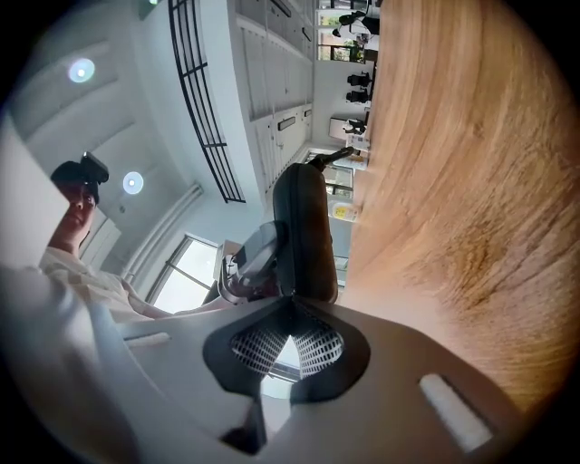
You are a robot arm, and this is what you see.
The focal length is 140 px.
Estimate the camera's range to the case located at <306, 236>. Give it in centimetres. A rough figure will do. roughly 12cm
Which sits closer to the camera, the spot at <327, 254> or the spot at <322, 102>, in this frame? the spot at <327, 254>
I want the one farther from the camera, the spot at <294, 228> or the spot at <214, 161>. the spot at <214, 161>
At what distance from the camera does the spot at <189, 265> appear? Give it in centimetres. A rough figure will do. roughly 289cm
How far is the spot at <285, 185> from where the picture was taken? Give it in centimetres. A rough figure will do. roughly 13cm
